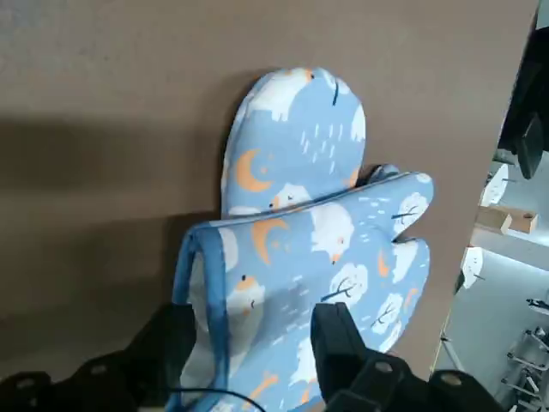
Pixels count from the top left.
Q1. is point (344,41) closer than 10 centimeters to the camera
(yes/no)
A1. No

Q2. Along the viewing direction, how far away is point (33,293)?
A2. Approx. 15.2 centimeters

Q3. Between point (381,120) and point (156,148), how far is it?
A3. Approx. 17.6 centimeters

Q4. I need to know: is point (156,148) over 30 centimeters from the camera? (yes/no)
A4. No

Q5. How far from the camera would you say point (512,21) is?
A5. Approx. 33.8 centimeters

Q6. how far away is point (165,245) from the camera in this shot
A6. Approx. 18.4 centimeters

